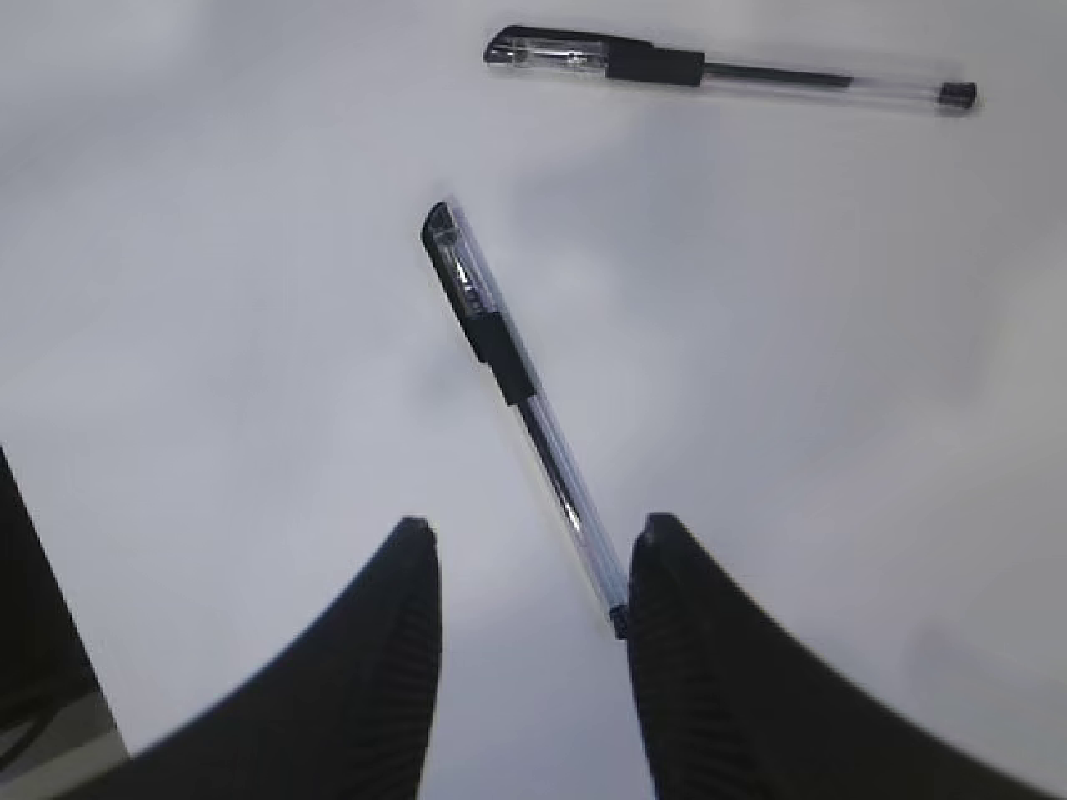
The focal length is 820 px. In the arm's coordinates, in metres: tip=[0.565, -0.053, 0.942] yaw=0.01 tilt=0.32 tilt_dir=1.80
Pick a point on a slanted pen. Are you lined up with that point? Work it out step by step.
Slanted pen: pixel (520, 392)
Spot straight below the gripper: (552, 396)
Offset right in the image ~ -0.010 m
Offset up in the image ~ 0.002 m
Image right, in the arm's axes = (cos(yaw), sin(yaw)) = (cos(0.01), sin(0.01)) = (1.000, 0.010)
Image up, in the arm's axes = (-sin(yaw), cos(yaw)) = (-0.010, 1.000)
Move = offset right * image right + offset up * image up = -0.010 * (1.000, 0.010) + 0.002 * (-0.010, 1.000) = (-0.010, 0.002) m
Target = tip + move = (0.565, -0.053) + (-0.010, 0.002) = (0.555, -0.051) m
Distance to move = sqrt((-0.010)**2 + 0.002**2) = 0.010 m
Lined up (within 0.02 m)? 0.010 < 0.02, so yes
